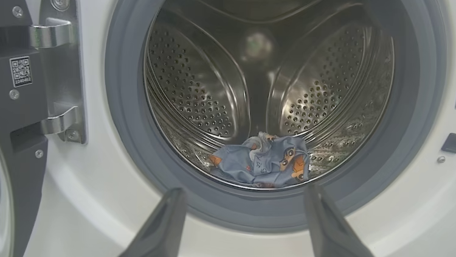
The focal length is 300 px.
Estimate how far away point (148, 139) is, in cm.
29.1
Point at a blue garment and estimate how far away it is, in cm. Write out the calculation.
Location: (266, 164)
Opposite edges: (209, 157), (308, 162)
Size in pixels = √((308 - 209)² + (162 - 157)²) = 99 px
True size ≈ 13.6 cm
Distance = focal length · true size / size in pixels = 300 · 13.6 / 99 = 41.2 cm
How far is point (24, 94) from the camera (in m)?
0.203
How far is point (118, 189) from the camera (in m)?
0.314
